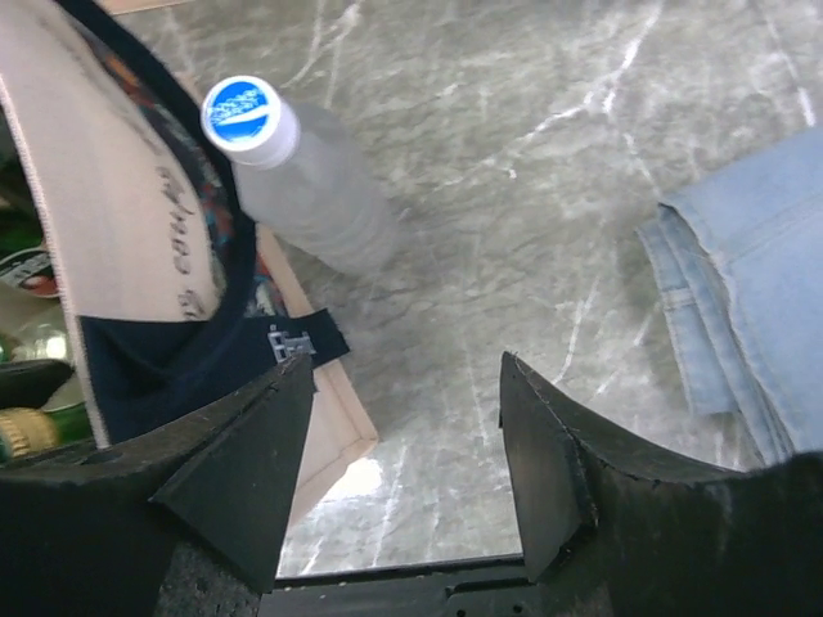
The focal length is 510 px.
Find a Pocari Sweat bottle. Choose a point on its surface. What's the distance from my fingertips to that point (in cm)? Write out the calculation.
Where the fingertips would meet: at (402, 368), depth ≈ 14.9 cm
Pocari Sweat bottle: at (251, 113), depth ≈ 18.7 cm
Ahead = object depth - fingertip depth = 18.7 - 14.9 = 3.8 cm
Right of the fingertips ≈ -5.8 cm
Down from the fingertips ≈ -9.0 cm
Distance = sqrt(ahead^2 + right^2 + down^2) = sqrt(3.8^2 + (-5.8)^2 + (-9.0)^2) = 11.4 cm
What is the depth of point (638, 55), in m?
0.385
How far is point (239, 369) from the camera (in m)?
0.211
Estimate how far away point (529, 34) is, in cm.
39.4
